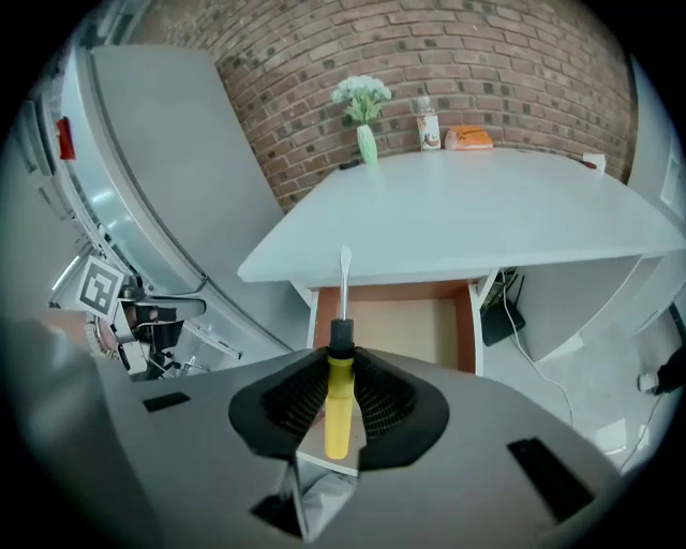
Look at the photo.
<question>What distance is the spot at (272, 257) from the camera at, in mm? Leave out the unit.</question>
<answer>214</answer>
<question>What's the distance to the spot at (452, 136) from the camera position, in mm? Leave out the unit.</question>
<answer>380</answer>
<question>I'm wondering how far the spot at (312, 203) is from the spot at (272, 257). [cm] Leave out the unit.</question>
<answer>18.3</answer>
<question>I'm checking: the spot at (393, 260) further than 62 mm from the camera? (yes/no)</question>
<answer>yes</answer>
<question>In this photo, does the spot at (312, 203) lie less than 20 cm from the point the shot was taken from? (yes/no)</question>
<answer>no</answer>
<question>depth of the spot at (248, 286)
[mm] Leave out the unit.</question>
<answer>525</answer>
